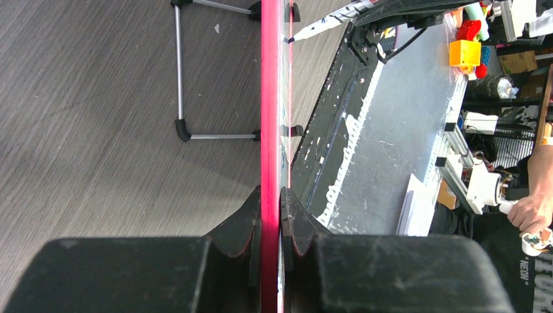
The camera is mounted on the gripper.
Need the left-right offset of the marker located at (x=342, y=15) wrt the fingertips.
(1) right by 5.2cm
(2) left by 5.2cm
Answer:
1
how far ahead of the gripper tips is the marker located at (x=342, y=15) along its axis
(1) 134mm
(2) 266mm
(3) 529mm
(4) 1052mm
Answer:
1
